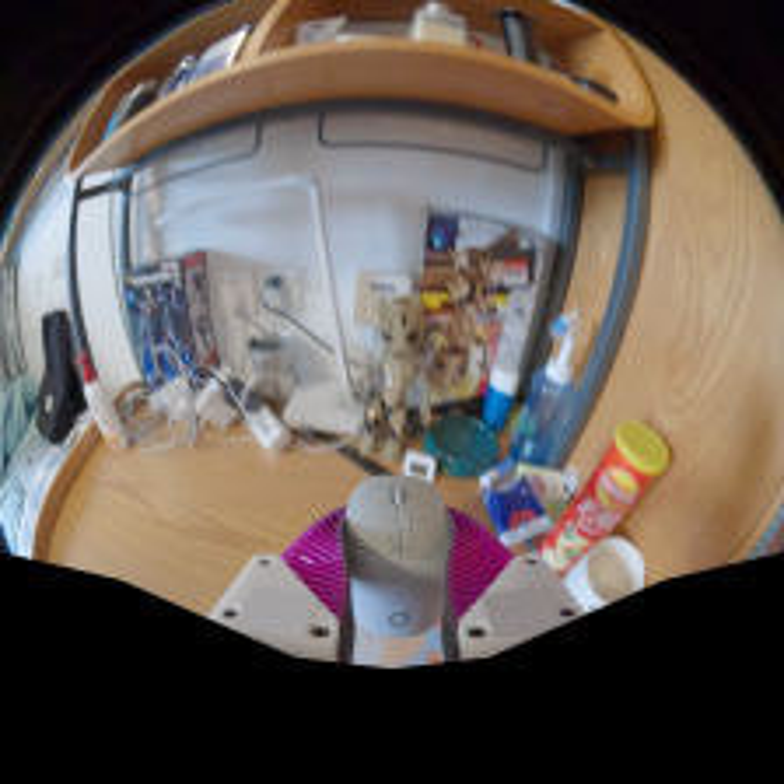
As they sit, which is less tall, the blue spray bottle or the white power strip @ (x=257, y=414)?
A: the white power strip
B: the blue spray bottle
A: the white power strip
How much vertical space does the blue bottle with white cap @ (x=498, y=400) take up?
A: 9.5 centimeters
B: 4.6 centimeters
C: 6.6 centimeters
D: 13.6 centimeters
D: 13.6 centimeters
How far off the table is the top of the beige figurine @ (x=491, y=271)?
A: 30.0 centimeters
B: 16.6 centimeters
A: 30.0 centimeters
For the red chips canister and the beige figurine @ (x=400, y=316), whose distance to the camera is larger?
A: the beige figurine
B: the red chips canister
A: the beige figurine
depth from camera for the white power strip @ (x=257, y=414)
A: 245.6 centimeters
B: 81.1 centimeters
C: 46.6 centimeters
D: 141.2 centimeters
C: 46.6 centimeters
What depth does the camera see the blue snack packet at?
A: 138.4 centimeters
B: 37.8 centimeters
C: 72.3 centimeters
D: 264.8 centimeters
B: 37.8 centimeters
